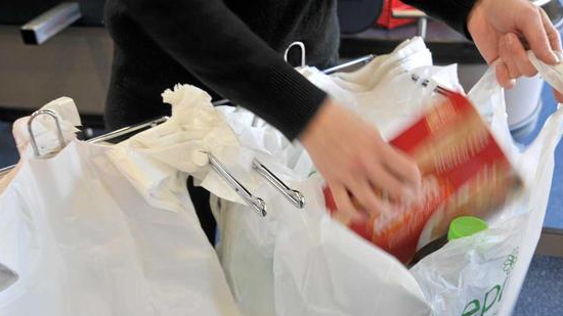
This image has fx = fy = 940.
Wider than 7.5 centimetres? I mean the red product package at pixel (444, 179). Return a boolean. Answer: True
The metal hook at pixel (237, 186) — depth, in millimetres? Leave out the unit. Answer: 1083
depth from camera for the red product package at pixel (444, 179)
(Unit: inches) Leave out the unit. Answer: 40.9
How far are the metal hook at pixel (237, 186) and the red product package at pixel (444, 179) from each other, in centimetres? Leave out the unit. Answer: 23.4
